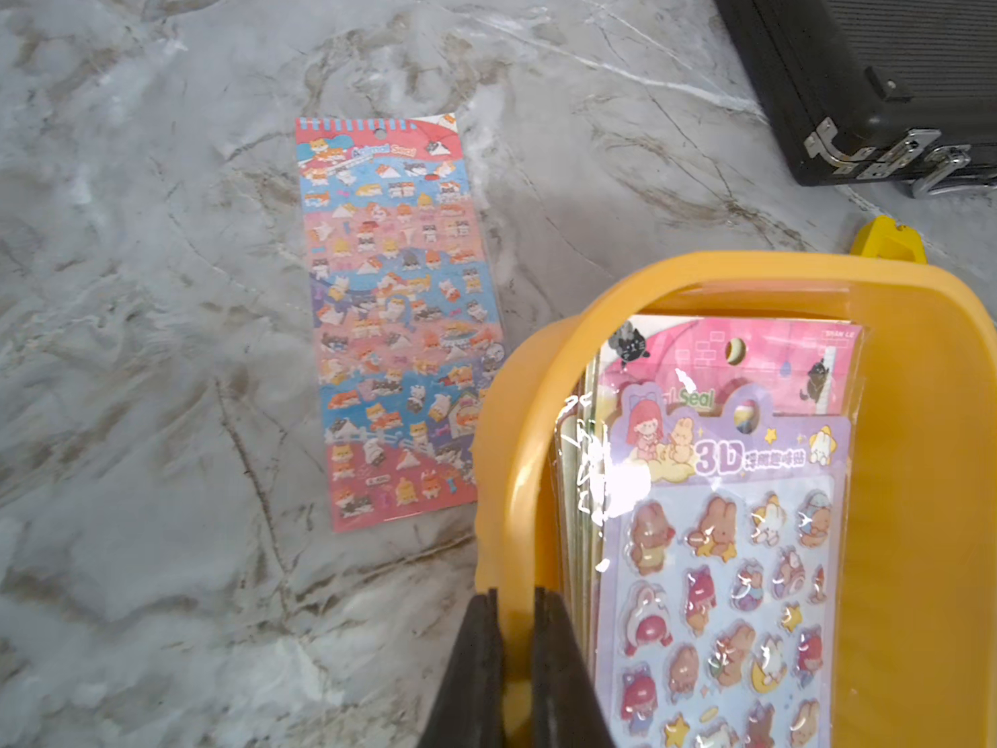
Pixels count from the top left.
Query: the red-and-blue sticker sheet how wide
Roughly is fine.
Result: I'd estimate 92 millimetres.
Query: Give the true size of the red-and-blue sticker sheet along its longest axis. Roughly is fine.
Result: close to 212 millimetres
Query: Which of the black latched briefcase or the red-and-blue sticker sheet is the shorter distance from the camera?
Result: The red-and-blue sticker sheet, I think.
Query: how far is it the red-and-blue sticker sheet seen at (396,318) to the storage box seen at (928,430)
Roughly is fine.
Result: roughly 215 millimetres
